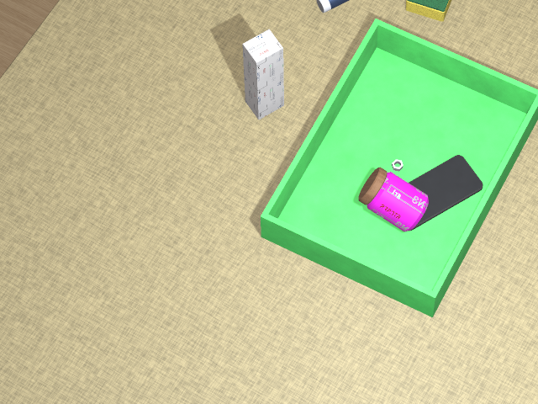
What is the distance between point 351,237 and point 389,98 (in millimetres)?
257

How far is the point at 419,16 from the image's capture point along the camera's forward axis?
3.665m

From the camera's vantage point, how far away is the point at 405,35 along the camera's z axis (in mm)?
3562

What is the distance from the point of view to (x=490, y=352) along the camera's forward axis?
339.9 centimetres

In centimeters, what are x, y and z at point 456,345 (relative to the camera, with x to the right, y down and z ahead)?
(28.9, 22.1, 340.5)

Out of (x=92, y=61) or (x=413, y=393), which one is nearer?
(x=413, y=393)

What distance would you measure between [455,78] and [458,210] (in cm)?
23.4

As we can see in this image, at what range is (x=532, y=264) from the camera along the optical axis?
3.463 metres

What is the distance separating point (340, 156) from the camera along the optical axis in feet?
11.640

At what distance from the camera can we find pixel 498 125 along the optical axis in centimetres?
356.9

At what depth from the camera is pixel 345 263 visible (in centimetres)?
341.4

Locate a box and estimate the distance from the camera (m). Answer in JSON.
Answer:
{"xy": [263, 74], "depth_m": 3.461}

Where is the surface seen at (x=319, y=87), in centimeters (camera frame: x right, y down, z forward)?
(8.2, -18.6, 360.8)

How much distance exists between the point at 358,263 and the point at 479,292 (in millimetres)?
204

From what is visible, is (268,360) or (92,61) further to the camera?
(92,61)

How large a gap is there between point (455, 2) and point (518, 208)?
389 mm

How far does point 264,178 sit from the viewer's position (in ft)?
11.600
